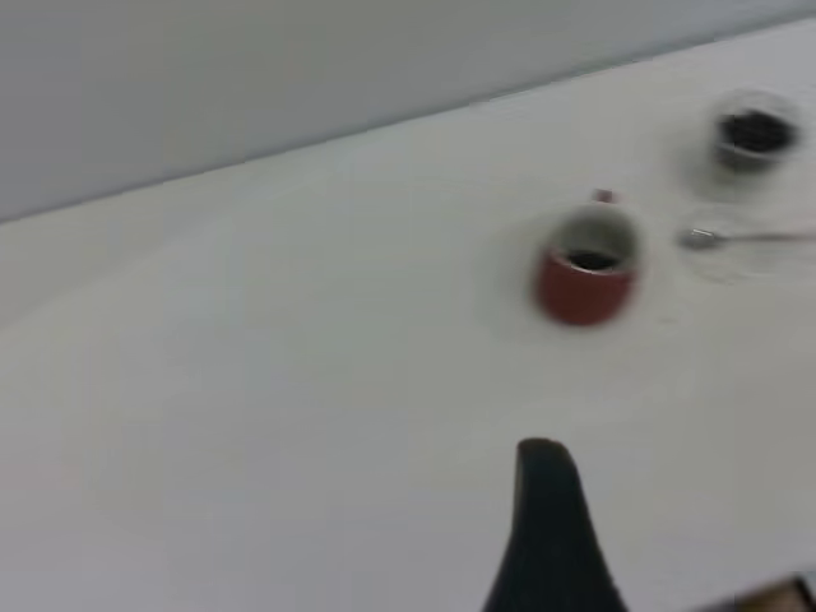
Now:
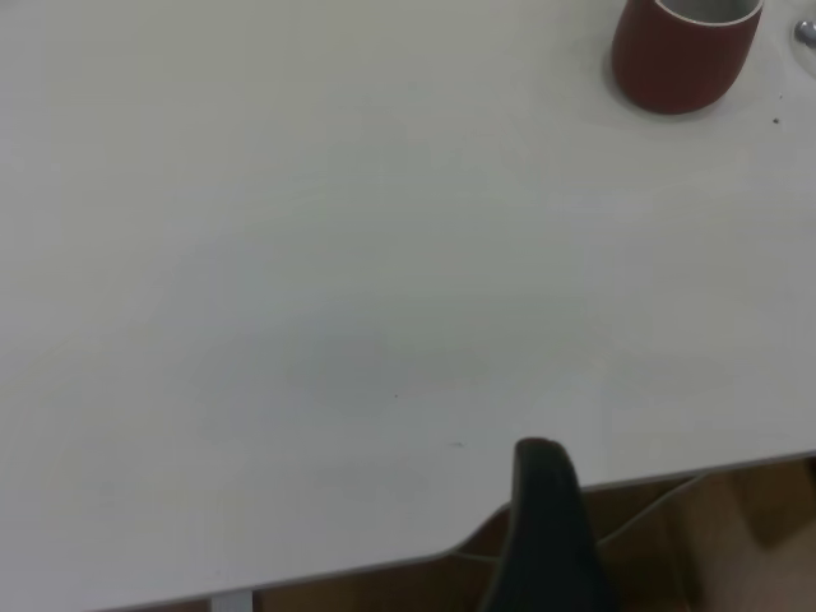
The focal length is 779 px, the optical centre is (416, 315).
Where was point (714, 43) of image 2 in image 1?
[604, 285]
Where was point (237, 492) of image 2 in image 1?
out of view
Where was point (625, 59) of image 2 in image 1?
[540, 292]
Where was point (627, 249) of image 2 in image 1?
[566, 447]
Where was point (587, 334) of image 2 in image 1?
hidden
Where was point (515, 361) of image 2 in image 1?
hidden
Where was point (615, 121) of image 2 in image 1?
[540, 337]
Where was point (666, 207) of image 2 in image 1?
[590, 406]
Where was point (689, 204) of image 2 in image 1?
[608, 401]
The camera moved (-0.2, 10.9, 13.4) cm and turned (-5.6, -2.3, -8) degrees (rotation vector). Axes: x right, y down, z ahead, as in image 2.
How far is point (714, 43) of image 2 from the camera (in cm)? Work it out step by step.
In image 1: (604, 285)
Lens distortion: small
Corrected for the turn = (604, 285) rotated by (5.6, 2.3, 8) degrees = (647, 237)
Disparity in y = 237 - 43 = 194 px
Pixels from centre = 237 - 315 = -78 px
Depth = (focal length * move down - pixels from centre * move ahead) / disparity = (779 * 10.9 - (-78) * 13.4) / 194 = (8491.1 - (-1045.2)) / 194 = 9536.3 / 194 = 49.2 cm
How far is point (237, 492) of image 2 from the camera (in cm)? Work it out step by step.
In image 1: out of view, so can't triangulate
Estimated depth ≈ 44.9 cm
